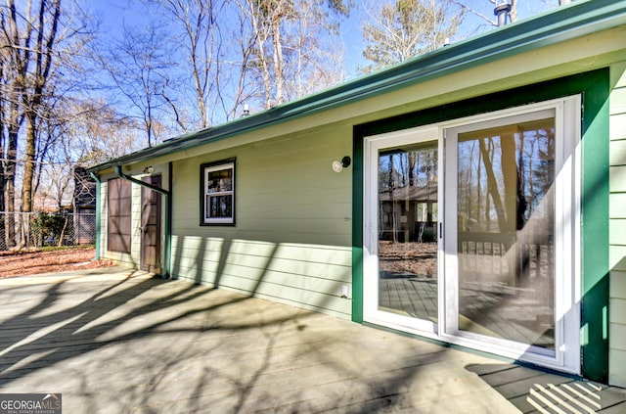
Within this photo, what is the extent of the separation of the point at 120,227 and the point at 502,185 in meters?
7.16

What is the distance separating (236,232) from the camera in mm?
4484

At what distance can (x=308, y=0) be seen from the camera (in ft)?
30.4

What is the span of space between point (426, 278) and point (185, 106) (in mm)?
11374

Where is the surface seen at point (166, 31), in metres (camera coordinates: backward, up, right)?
(-10.18, 5.69, -4.75)

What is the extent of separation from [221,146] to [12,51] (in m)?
8.60

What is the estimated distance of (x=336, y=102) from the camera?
255cm

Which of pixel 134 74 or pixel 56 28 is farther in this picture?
pixel 134 74

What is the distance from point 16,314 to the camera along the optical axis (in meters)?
3.41

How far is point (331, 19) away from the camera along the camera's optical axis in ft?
31.7

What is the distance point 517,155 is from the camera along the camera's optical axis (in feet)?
7.62

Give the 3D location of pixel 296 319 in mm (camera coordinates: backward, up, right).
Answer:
(-3248, -1166, -167)

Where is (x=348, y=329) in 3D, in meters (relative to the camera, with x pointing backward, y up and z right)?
(-2.96, -1.15, 0.34)

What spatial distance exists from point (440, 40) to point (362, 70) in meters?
2.28

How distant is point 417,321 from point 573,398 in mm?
1164

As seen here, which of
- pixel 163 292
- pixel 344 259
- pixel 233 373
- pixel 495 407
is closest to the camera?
pixel 495 407

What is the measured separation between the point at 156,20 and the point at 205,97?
2.66 meters

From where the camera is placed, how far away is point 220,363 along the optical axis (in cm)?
226

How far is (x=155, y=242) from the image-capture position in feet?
19.1

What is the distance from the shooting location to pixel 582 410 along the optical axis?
5.54ft

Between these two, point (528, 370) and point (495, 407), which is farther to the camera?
point (528, 370)

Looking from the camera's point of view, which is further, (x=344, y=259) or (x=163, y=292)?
(x=163, y=292)

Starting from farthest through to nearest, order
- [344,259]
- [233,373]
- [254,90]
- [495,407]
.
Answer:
[254,90] → [344,259] → [233,373] → [495,407]
